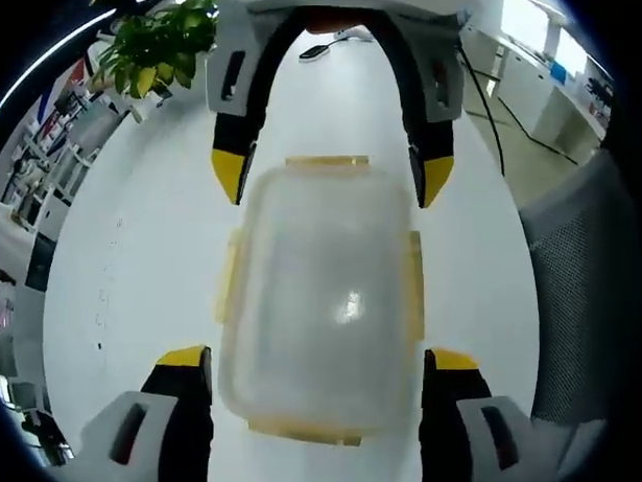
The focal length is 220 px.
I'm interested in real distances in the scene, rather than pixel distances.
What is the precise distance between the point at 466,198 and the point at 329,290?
0.18 meters

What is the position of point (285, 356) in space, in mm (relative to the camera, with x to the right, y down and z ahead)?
(-30, 98, 169)

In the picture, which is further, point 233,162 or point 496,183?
point 496,183

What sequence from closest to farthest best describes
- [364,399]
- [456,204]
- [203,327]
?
[364,399] < [203,327] < [456,204]

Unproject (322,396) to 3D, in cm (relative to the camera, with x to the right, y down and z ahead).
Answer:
(0.1, 12.9, 15.1)

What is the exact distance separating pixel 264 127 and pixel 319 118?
85 mm

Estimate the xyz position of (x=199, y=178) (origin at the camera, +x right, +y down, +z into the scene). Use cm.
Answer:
(-17.2, -9.0, 27.3)

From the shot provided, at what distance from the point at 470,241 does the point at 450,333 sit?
9.5 centimetres

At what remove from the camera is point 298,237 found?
0.21 meters

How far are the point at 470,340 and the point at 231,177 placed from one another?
228 mm

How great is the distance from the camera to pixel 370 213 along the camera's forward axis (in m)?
0.21

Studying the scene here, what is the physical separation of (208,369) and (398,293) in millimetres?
156

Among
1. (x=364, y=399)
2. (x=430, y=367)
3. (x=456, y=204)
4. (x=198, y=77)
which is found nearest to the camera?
(x=430, y=367)

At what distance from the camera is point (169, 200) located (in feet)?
0.88

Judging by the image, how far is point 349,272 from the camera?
19.3cm

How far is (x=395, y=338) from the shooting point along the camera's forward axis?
165mm

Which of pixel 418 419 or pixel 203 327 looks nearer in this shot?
pixel 418 419

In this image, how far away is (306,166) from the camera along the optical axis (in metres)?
0.25

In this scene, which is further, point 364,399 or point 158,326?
point 158,326

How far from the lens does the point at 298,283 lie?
194 mm

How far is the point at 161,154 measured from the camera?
0.33 meters

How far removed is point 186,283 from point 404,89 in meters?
0.26

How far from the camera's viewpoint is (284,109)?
1.029 ft
